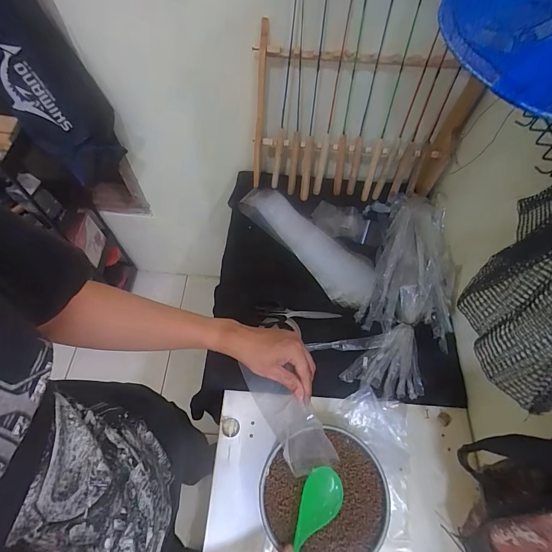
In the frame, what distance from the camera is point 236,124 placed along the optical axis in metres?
0.802

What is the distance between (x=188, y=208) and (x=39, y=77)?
21.10 inches

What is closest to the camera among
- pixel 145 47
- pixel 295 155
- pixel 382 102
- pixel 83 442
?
pixel 83 442

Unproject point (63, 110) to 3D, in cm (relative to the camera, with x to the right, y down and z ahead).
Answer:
(-45.2, -35.1, 70.0)

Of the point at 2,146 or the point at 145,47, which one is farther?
the point at 2,146

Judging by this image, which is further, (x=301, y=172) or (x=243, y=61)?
(x=301, y=172)

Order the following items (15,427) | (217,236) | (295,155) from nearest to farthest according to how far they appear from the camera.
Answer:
(15,427), (295,155), (217,236)

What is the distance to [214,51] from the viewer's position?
2.003 ft

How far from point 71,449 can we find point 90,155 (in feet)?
2.387

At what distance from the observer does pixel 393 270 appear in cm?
77.4

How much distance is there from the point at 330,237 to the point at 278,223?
13.9cm

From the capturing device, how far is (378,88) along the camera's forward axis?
750 millimetres

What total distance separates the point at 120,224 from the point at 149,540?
108.9 cm

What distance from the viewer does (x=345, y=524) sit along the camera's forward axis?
51.7 centimetres

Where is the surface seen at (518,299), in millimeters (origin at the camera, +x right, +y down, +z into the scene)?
(166, 16, 226)

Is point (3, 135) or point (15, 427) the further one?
point (3, 135)

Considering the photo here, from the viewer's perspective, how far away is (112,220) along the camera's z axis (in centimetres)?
120.5

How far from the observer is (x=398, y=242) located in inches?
31.62

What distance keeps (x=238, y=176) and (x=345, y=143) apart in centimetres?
32.4

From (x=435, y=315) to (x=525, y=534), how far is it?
1.575 ft

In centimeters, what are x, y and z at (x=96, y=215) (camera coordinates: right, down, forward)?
(-63.7, -21.5, 117.3)

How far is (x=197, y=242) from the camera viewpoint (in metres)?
1.313

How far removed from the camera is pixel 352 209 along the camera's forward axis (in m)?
0.870
